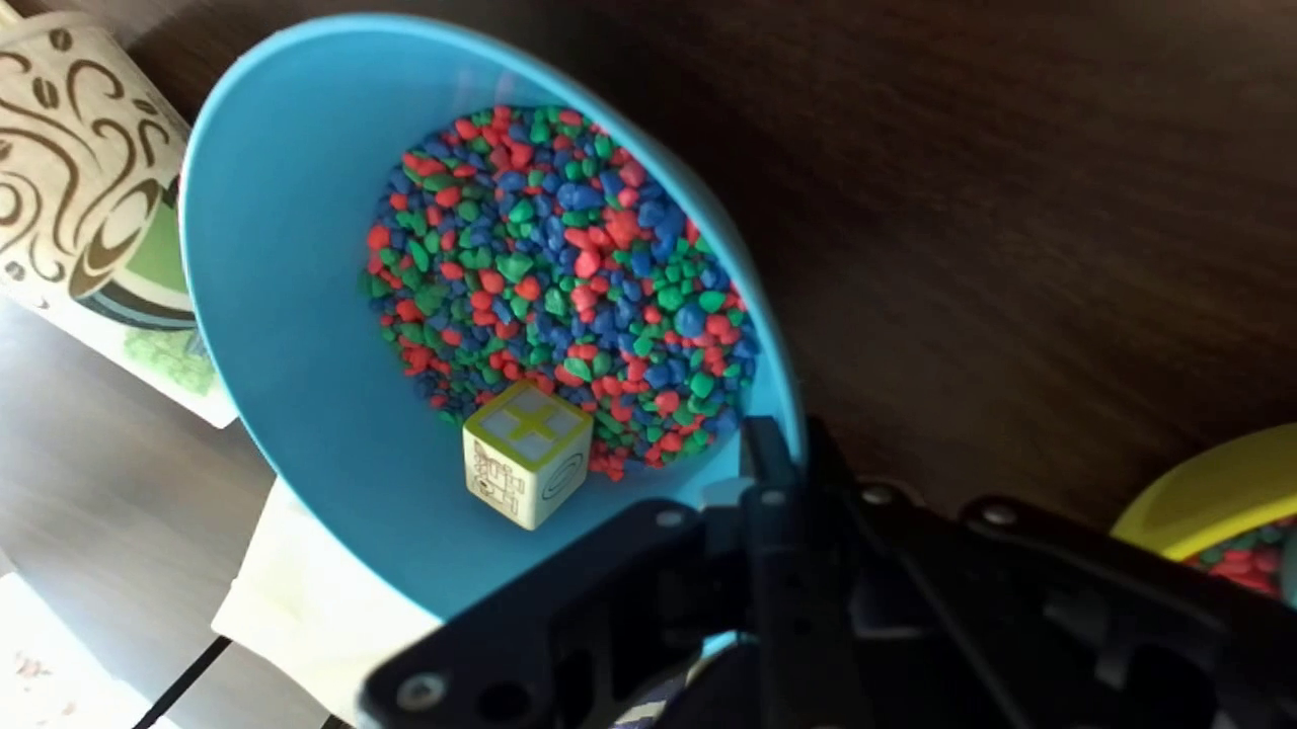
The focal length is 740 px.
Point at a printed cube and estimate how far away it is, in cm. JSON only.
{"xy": [527, 452], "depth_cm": 23.1}
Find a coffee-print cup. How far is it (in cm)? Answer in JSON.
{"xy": [90, 173], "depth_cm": 23.0}
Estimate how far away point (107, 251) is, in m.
0.239
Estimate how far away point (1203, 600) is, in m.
0.099
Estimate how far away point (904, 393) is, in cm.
24.2
